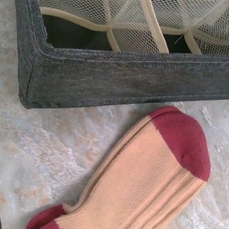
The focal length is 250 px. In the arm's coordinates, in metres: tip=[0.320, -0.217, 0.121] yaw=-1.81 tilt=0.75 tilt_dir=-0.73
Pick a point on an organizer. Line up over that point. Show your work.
Organizer: pixel (169, 79)
Where the gripper would land: (62, 192)
Gap right in the picture ≈ 0.058 m
Gap up in the picture ≈ 0.078 m
Picture right, in the arm's axes = (cos(yaw), sin(yaw)) = (cos(-1.81), sin(-1.81)) = (-0.237, -0.972)
Picture up, in the arm's axes = (-sin(yaw), cos(yaw)) = (0.972, -0.237)
Move = gap right * picture right + gap up * picture up = 0.058 * (-0.237, -0.972) + 0.078 * (0.972, -0.237) = (0.062, -0.075) m
Target = tip + move = (0.320, -0.217) + (0.062, -0.075) = (0.382, -0.292) m
Length of the move = sqrt(0.062^2 + (-0.075)^2) = 0.097 m
Lined up already (within 0.02 m)? 0.097 >= 0.02, so no
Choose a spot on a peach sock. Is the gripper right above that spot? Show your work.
Peach sock: pixel (130, 192)
Where the gripper would land: (62, 192)
Gap right in the picture ≈ 0.058 m
Gap up in the picture ≈ -0.001 m
Picture right, in the arm's axes = (cos(yaw), sin(yaw)) = (cos(-1.81), sin(-1.81)) = (-0.237, -0.972)
Picture up, in the arm's axes = (-sin(yaw), cos(yaw)) = (0.972, -0.237)
Move = gap right * picture right + gap up * picture up = 0.058 * (-0.237, -0.972) + (-0.001) * (0.972, -0.237) = (-0.015, -0.056) m
Target = tip + move = (0.320, -0.217) + (-0.015, -0.056) = (0.305, -0.273) m
Length of the move = sqrt((-0.015)^2 + (-0.056)^2) = 0.058 m
Lined up (within 0.02 m)? 0.058 >= 0.02, so no
